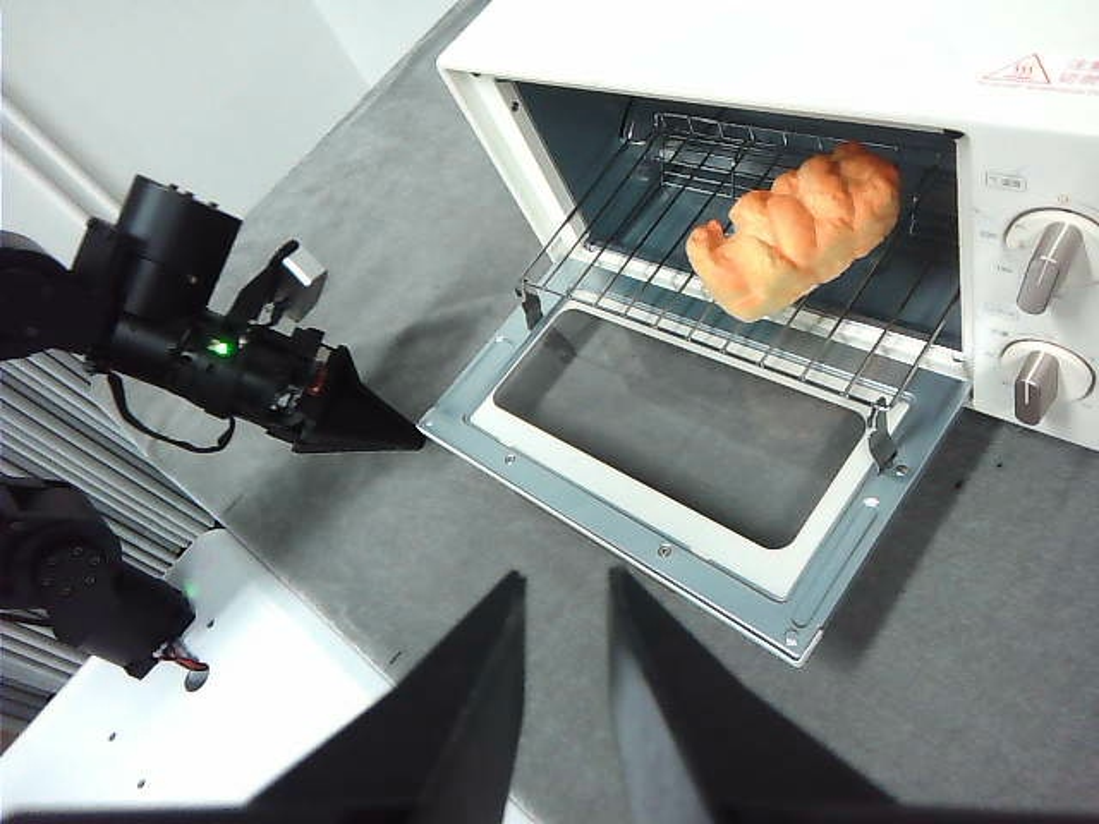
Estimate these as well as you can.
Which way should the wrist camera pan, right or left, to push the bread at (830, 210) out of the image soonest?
Left.

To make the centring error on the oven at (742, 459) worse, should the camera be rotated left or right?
Left.

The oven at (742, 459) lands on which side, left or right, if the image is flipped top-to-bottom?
Right.

